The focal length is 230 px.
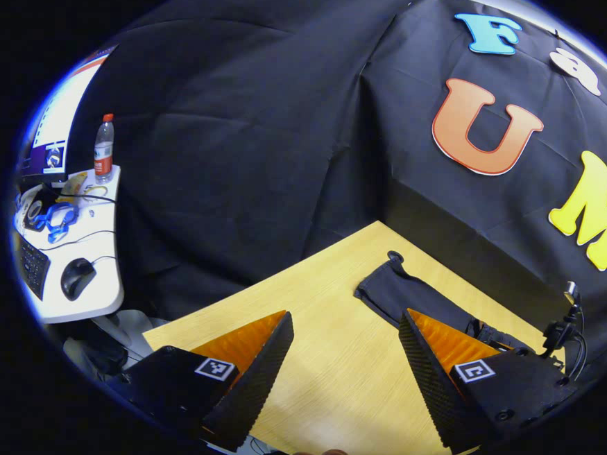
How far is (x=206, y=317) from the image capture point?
286 millimetres

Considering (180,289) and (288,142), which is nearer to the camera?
(288,142)

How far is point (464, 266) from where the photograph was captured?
1.735 feet

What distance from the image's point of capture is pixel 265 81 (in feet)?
1.572

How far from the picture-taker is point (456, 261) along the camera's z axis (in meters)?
0.545

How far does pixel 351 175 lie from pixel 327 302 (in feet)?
1.616

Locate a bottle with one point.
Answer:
(103, 149)

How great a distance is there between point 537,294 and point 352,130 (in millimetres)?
850

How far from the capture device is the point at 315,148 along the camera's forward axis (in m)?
0.655

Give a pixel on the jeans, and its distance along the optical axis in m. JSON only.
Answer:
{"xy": [395, 293], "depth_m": 0.419}

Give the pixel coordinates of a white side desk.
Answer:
(98, 251)

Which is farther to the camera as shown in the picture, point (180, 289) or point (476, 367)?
point (180, 289)

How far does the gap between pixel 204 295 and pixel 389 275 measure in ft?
2.508

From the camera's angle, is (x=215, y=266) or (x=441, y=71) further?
(x=215, y=266)

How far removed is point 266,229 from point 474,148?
0.715 meters

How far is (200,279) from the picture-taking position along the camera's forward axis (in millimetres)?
860

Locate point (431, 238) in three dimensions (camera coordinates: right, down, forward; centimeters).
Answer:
(38.0, 4.0, 58.2)

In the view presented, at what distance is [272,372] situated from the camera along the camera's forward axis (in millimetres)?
99

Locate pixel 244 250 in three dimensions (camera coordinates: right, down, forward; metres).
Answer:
(-0.223, 0.096, 0.807)

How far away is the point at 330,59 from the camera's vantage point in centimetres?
47.5
